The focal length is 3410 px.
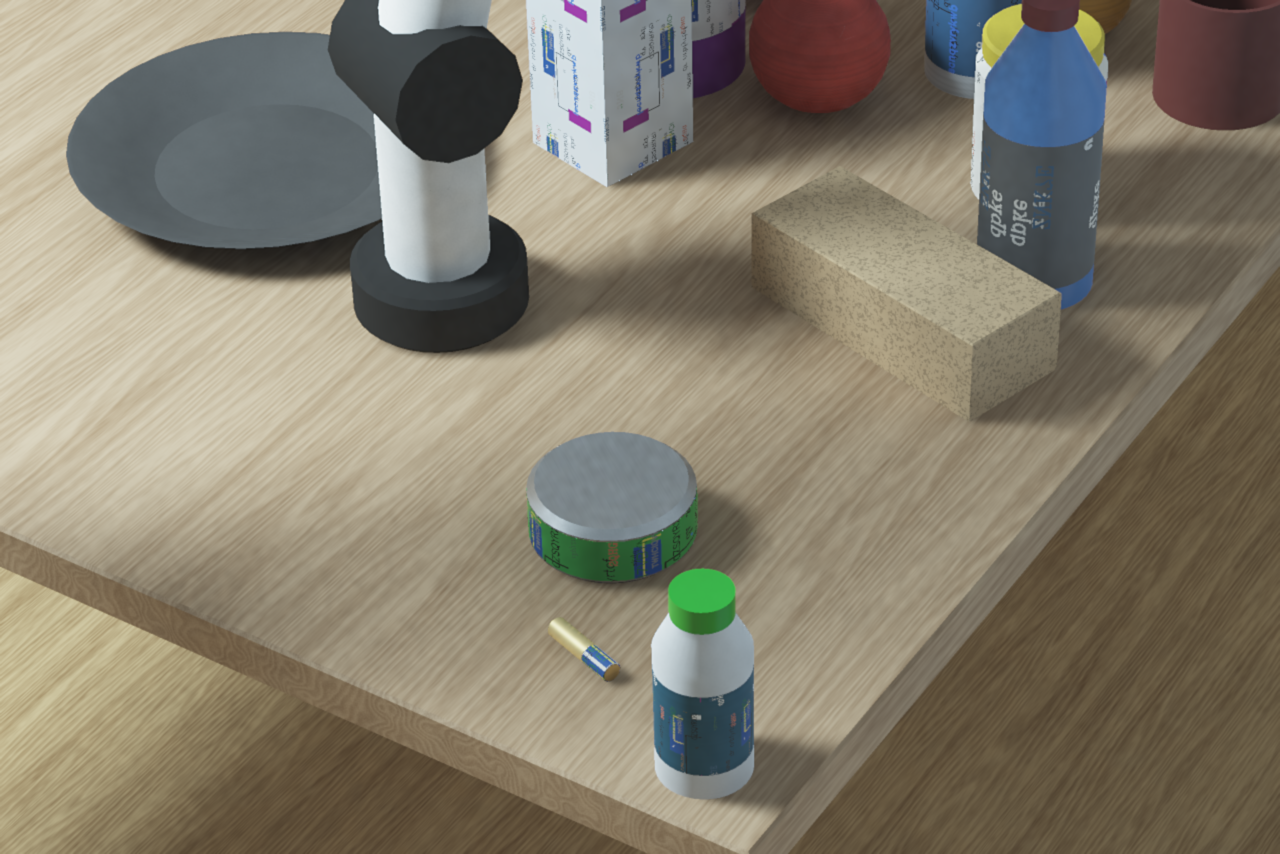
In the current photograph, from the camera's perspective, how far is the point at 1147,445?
2.73 meters

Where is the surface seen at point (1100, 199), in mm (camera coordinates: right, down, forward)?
(262, -129, 1941)

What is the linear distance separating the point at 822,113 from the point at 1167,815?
650mm

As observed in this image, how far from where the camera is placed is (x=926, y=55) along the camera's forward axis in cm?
204.0

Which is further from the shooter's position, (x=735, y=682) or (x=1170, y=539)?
(x=1170, y=539)

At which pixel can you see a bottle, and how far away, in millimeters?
(703, 689), 1524 millimeters

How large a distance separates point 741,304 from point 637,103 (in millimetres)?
151

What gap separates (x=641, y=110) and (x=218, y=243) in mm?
255

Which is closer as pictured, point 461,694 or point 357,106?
point 461,694

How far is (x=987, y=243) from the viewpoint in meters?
1.85

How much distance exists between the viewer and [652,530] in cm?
166.9

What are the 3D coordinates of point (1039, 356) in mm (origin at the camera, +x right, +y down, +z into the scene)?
(211, -37, 1798)

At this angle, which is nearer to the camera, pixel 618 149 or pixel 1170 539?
pixel 618 149

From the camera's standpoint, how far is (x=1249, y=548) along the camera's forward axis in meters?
2.62

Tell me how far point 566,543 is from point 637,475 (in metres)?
0.05

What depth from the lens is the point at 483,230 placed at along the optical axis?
72.11 inches

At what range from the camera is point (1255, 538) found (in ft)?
8.63

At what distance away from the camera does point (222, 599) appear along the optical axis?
5.525 feet
